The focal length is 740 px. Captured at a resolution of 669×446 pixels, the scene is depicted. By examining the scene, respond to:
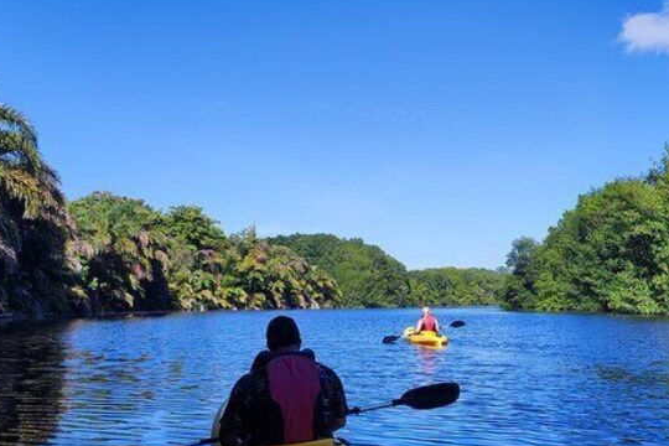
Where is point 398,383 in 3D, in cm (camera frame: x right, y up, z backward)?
(148, -373, -1704)

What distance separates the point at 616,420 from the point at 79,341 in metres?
22.4

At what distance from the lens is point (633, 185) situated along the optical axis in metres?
72.7

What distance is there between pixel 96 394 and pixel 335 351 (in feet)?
45.4

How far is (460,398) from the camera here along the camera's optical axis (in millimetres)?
14171

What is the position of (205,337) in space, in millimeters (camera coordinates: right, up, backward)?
(-5974, -5321, -34504)

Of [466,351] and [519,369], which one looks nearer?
[519,369]

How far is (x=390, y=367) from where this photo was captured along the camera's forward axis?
20998 millimetres

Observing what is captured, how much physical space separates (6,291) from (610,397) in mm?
41043

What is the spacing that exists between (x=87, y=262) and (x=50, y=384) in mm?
47370

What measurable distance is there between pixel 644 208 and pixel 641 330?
102 feet

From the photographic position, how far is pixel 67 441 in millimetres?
10035

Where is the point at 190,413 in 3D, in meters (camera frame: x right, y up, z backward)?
(-2.46, -3.26, -12.71)

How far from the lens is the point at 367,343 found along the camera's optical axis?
105ft

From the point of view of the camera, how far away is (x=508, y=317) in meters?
68.2

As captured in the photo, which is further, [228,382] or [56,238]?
[56,238]

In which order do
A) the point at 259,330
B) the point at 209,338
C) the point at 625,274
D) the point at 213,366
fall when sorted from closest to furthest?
the point at 213,366, the point at 209,338, the point at 259,330, the point at 625,274

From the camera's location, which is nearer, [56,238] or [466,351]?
[466,351]

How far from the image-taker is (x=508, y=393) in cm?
1511

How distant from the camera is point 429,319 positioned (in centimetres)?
2913

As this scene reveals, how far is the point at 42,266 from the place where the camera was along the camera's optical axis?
1945 inches

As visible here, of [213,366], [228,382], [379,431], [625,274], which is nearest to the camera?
[379,431]

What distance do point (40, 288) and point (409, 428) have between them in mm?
43335
